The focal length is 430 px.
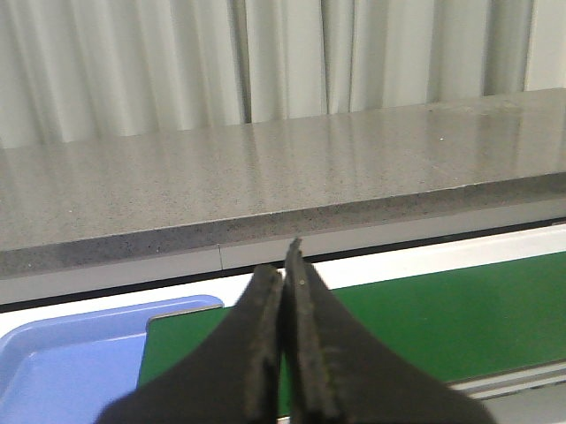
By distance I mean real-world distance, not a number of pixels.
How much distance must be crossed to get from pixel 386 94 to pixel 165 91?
634 millimetres

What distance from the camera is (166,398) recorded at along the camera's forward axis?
6.2cm

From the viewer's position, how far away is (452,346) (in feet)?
1.259

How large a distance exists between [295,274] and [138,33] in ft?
3.727

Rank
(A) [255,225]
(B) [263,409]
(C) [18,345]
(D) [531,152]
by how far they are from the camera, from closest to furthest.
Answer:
1. (B) [263,409]
2. (C) [18,345]
3. (A) [255,225]
4. (D) [531,152]

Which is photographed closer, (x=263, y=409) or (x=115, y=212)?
(x=263, y=409)

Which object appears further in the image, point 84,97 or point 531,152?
point 84,97

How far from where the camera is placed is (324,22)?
3.802ft

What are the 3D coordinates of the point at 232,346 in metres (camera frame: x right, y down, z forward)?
(-0.009, 0.027, 0.077)

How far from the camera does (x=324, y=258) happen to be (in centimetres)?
67.4

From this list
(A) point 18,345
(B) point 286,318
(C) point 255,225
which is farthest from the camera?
(C) point 255,225

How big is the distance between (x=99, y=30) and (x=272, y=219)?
76.4 cm

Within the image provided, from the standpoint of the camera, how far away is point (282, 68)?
119.2cm

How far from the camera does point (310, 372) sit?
0.075 m

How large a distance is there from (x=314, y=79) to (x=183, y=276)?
74.1 centimetres

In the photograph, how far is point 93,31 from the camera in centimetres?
107.4

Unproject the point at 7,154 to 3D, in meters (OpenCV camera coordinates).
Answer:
(-0.693, -0.096, 1.097)

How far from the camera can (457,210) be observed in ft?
2.189

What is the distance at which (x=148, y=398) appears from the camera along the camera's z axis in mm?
62

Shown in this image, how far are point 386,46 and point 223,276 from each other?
87.5 centimetres

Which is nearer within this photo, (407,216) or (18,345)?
(18,345)

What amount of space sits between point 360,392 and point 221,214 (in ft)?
1.906

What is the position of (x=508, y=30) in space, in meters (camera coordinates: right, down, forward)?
(0.635, -0.459, 1.238)
